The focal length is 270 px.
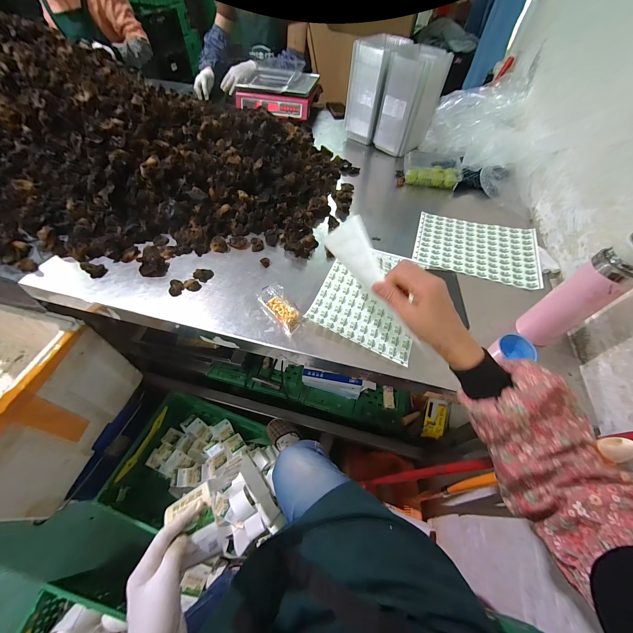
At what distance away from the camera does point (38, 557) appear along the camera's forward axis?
89.9 cm

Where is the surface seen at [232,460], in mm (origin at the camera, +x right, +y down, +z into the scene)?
(-297, 510, 956)

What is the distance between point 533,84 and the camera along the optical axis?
93.2 cm

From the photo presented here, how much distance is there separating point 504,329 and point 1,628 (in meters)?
1.636

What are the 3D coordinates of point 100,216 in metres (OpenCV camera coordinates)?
(-0.525, -0.243, 0.656)

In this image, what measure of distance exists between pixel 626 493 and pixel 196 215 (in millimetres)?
816

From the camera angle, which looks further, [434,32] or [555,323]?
[434,32]

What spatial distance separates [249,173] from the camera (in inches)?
27.94

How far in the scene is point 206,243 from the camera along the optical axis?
2.089ft

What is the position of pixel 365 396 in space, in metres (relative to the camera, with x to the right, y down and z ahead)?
(0.188, 0.307, 1.043)

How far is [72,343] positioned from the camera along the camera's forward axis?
26.86 inches

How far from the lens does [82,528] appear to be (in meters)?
0.964

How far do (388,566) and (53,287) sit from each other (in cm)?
79.9

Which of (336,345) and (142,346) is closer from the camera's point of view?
(336,345)

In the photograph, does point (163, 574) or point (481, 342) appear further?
point (481, 342)

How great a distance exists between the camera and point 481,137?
80.2 centimetres

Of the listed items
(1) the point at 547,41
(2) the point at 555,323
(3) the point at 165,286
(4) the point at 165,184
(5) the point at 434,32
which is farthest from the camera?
(5) the point at 434,32

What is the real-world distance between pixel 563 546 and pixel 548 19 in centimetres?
152.3

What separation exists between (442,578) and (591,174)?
2.772 feet

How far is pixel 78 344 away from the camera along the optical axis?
27.42 inches

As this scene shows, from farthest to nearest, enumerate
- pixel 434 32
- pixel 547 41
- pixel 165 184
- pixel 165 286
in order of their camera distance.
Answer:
pixel 434 32 → pixel 547 41 → pixel 165 184 → pixel 165 286

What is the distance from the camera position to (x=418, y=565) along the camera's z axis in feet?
1.280

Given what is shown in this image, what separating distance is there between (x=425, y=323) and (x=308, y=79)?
1.222m
